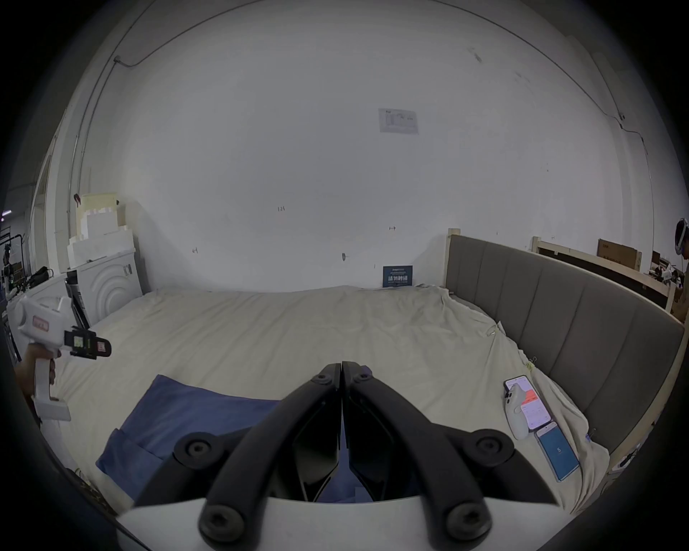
Would the point at (389, 137) be more than 200 centimetres from the camera in this shot? Reply YES or NO. NO
Would you say the point at (324, 199) or the point at (394, 305) is farther from the camera? the point at (324, 199)
What depth does the camera see the point at (278, 229) at? 107.9 centimetres
How far is the point at (465, 341) from where the picture was taken? 55.7 centimetres
Tell me how far into the scene the point at (203, 334) sits, measured from the camera. 62.9 centimetres
How far is the point at (389, 137) to the point at (498, 250)? 81.3 centimetres
Distance between the point at (465, 341) and the point at (278, 229) please 103.0 centimetres
